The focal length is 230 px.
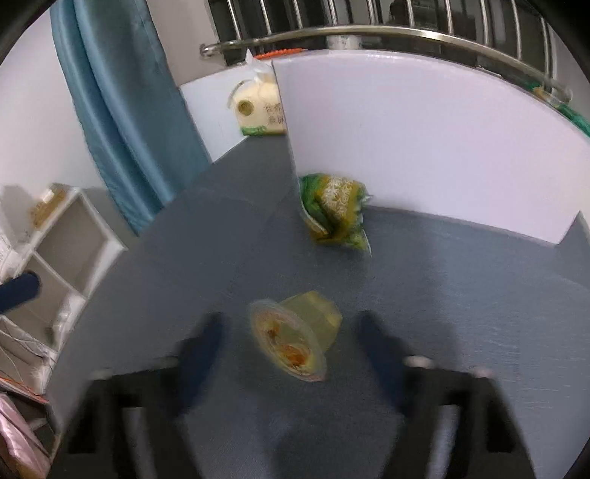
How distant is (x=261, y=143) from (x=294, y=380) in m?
0.296

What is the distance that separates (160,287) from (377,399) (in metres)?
0.174

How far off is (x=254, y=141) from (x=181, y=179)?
32.1 centimetres

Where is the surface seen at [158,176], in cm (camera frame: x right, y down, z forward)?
(-33.1, -16.1, 48.4)

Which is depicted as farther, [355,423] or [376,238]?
[376,238]

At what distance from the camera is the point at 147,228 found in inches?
8.74

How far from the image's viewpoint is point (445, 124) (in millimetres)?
110

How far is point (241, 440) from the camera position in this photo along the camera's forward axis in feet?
0.276

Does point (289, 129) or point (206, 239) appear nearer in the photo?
point (289, 129)

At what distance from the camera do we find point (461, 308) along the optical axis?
4.45 inches

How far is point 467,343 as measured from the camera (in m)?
0.098

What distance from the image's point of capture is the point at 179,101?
0.447 meters

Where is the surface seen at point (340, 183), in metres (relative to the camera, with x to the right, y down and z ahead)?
(0.031, -0.038, 0.153)

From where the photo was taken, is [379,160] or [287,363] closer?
[287,363]

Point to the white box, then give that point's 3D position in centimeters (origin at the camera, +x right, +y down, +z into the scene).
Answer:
[425,147], at (8.7, -6.3, 12.8)

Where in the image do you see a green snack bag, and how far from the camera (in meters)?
[336,211], 0.139 meters

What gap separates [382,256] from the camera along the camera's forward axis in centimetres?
15.0

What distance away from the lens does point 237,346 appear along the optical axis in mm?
123

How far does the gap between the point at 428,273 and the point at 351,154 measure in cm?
9.7

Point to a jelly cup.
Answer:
(293, 335)
